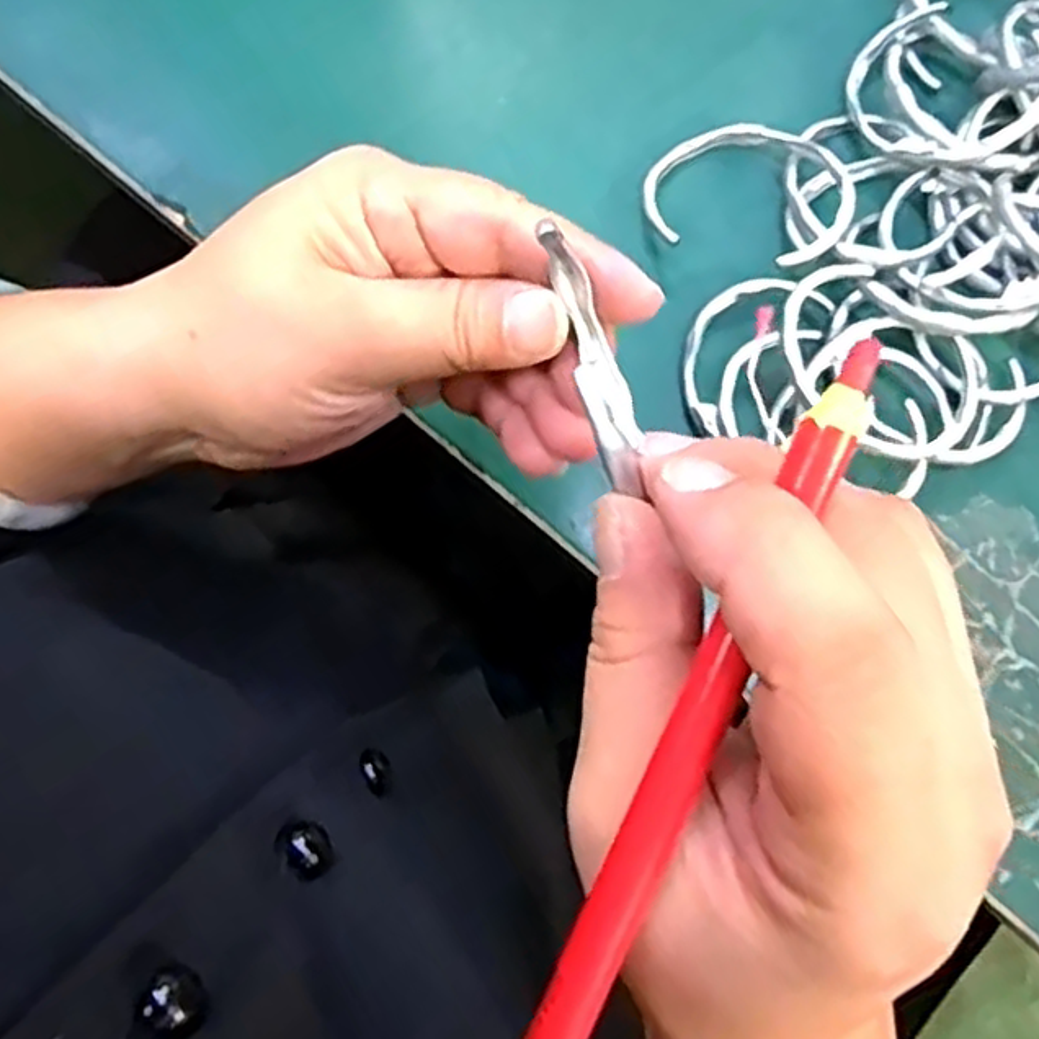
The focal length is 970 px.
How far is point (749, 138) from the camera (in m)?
0.32
